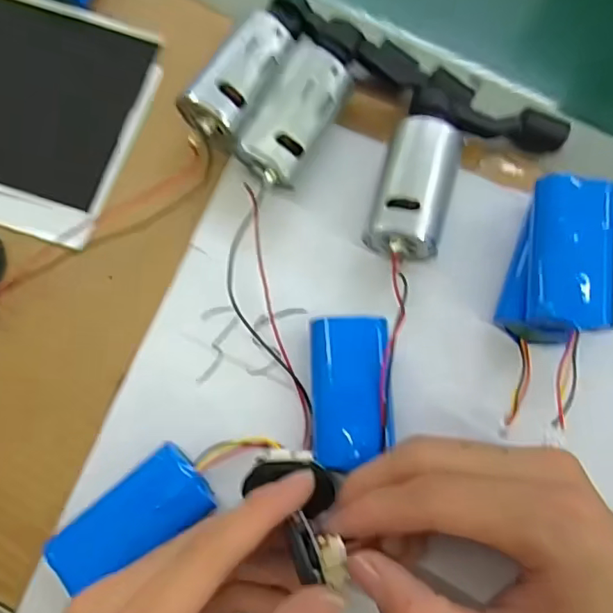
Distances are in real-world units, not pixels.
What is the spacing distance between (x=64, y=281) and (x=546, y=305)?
21.7 cm

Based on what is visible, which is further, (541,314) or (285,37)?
(285,37)

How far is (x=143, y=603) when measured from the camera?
0.17m

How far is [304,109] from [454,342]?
129 mm

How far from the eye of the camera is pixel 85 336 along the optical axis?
0.822 ft

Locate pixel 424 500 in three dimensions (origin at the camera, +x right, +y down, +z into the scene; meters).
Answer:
(0.041, 0.068, 0.186)

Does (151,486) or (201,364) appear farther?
(201,364)

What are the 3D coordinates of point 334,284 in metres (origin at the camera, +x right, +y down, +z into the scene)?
(0.014, -0.011, 0.263)

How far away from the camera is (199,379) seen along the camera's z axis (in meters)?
0.25

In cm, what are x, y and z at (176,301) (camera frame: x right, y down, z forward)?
(-6.3, -0.3, 25.7)

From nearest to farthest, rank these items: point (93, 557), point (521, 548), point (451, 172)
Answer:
point (521, 548) < point (93, 557) < point (451, 172)

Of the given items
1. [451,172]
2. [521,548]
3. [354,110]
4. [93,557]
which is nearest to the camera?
[521,548]

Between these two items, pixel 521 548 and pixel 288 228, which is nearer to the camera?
pixel 521 548

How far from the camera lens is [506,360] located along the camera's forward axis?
0.815ft

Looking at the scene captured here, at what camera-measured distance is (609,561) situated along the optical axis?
0.16 metres

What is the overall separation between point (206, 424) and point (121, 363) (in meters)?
0.05

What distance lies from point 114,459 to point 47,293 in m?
0.08

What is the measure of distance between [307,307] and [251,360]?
0.121 feet

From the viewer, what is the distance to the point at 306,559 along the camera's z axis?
0.626ft

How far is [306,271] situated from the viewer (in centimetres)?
26.4

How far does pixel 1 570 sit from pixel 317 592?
0.15 metres

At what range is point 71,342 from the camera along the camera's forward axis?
9.88 inches

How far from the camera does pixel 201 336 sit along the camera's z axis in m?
0.25
